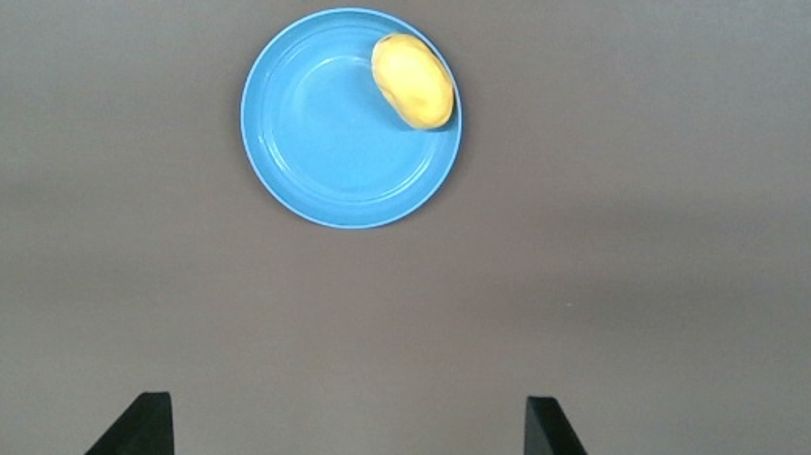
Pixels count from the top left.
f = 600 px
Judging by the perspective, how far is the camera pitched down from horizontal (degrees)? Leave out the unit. 75
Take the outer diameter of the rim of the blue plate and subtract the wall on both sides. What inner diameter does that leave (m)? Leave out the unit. 0.18
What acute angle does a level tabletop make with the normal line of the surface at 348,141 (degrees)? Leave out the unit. 88
